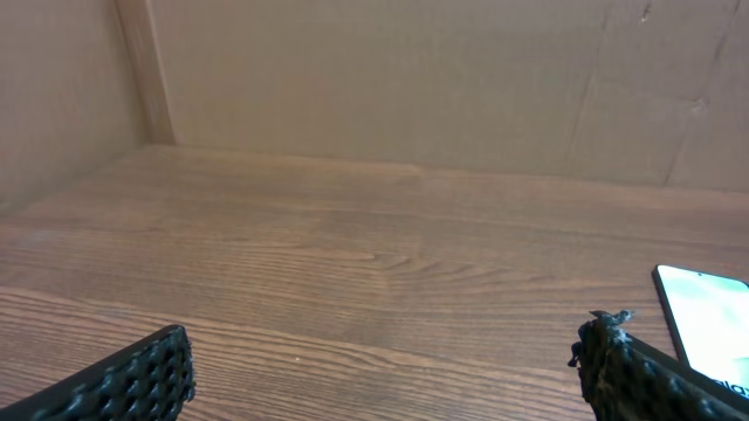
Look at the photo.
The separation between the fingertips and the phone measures 0.385 m.
